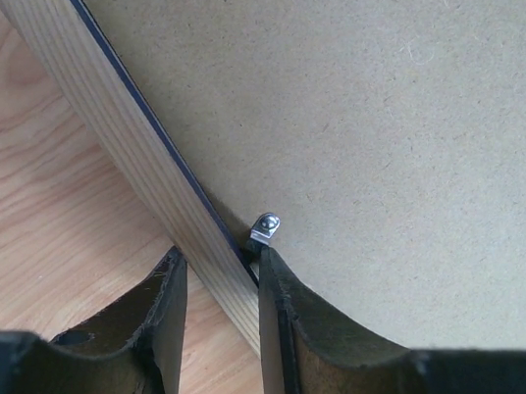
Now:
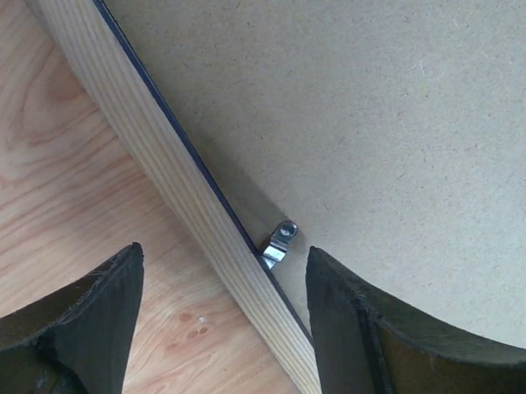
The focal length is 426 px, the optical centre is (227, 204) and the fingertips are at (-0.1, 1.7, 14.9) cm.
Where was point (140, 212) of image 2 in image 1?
[112, 206]
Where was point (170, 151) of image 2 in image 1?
[142, 141]
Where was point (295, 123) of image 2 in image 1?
[277, 109]
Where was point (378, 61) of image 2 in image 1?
[364, 43]
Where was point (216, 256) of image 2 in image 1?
[193, 252]
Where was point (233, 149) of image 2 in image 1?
[210, 137]
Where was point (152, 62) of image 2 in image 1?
[121, 42]
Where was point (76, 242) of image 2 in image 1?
[44, 238]
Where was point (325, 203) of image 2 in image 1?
[308, 194]
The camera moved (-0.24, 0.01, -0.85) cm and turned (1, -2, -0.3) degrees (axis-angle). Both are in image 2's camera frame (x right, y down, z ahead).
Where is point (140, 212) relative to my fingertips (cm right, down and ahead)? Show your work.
Match in image 1: (112, 206)
Lens distortion: small
Without the rotation = (112, 206) rotated by (-1, 2, 0.3) degrees = (128, 213)
Parallax in x = 128 - 140 = -12 px
Pixels from centre = 128 - 227 = -99 px
Depth = (focal length × move right - pixels from centre × move ahead) / parallax = (426 × (-0.24) - (-99) × (-0.85)) / (-12) = (-102.24 - 84.15) / (-12) = -186.39 / (-12) = 15.5 cm
Right of the camera = (x - centre x) × depth / focal length = (140 - 227) × 15.5 / 426 = -3.2 cm
Down from the camera = (y - centre y) × depth / focal length = (212 - 204) × 15.5 / 426 = 0.3 cm
From the fingertips = (right, down, depth) - fingertips = (-3.2, 0.3, 15.5) - (-0.1, 1.7, 14.9) = (-3.1, -1.4, 0.6) cm
Between the fingers? maybe
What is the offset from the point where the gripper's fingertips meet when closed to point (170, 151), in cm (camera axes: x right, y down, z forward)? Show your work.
Match in image 1: (142, 141)
Lens distortion: small
Without the rotation = (142, 141) rotated by (-1, 2, 0.3) degrees = (158, 149)
Parallax in x = 158 - 170 = -12 px
Pixels from centre = 158 - 227 = -69 px
Depth = (focal length × move right - pixels from centre × move ahead) / parallax = (426 × (-0.24) - (-69) × (-0.85)) / (-12) = (-102.24 - 58.65) / (-12) = -160.89 / (-12) = 13.4 cm
Right of the camera = (x - centre x) × depth / focal length = (170 - 227) × 13.4 / 426 = -1.8 cm
Down from the camera = (y - centre y) × depth / focal length = (151 - 204) × 13.4 / 426 = -1.7 cm
From the fingertips = (right, down, depth) - fingertips = (-1.8, -1.7, 13.4) - (-0.1, 1.7, 14.9) = (-1.7, -3.4, -1.5) cm
Between the fingers? no
